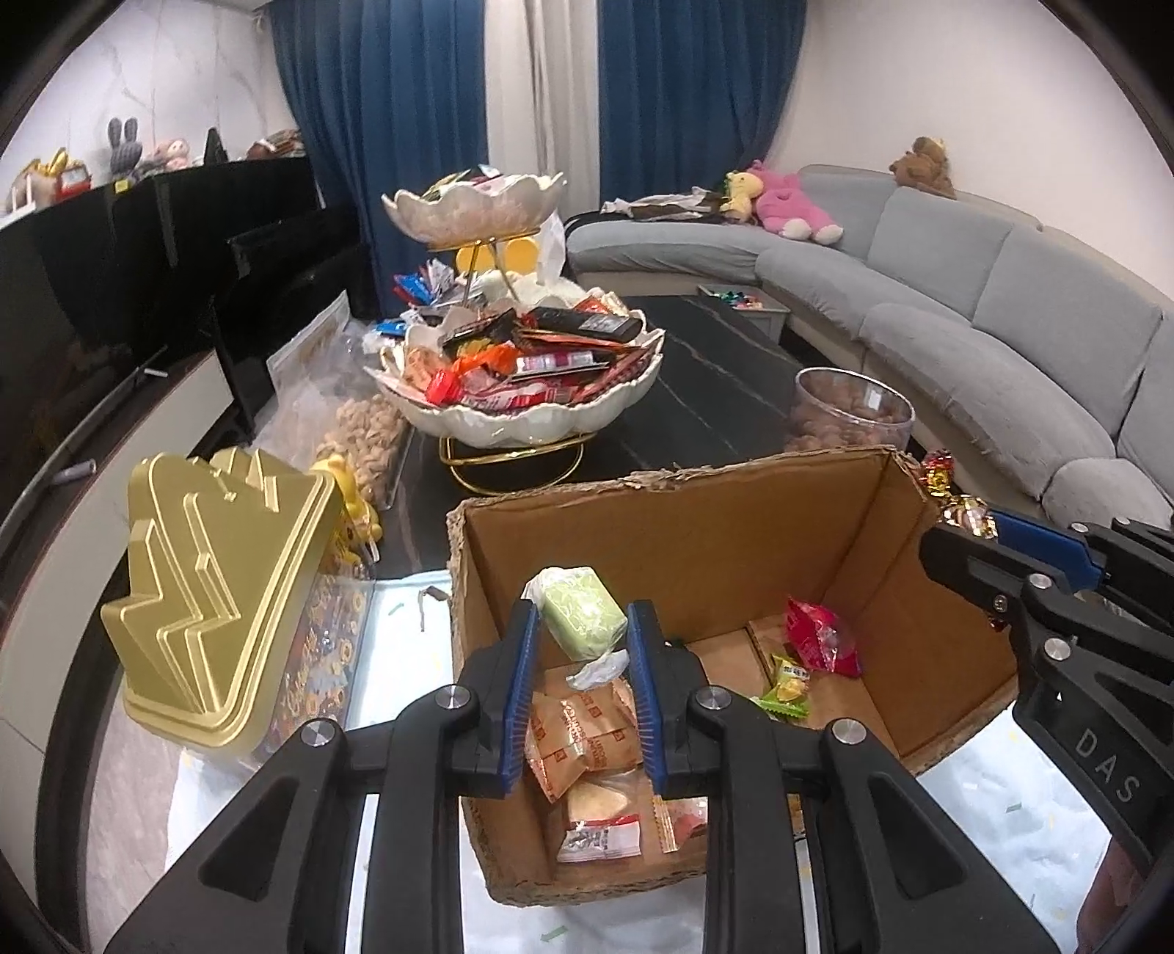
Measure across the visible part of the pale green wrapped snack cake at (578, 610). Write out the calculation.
Real size ≈ 2.9 cm
Edges: (547, 568), (608, 651)
Size in pixels = √((608 − 547)² + (651 − 568)²) = 103 px
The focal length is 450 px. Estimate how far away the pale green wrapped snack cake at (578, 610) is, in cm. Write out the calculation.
Depth = focal length × real size / size in pixels = 450 × 2.9 / 103 = 12.7 cm
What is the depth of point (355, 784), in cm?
6.2
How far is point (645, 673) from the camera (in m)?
0.087
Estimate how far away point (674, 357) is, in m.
0.645
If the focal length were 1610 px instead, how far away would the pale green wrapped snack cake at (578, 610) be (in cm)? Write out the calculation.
Depth = focal length × real size / size in pixels = 1610 × 2.9 / 103 = 45.3 cm
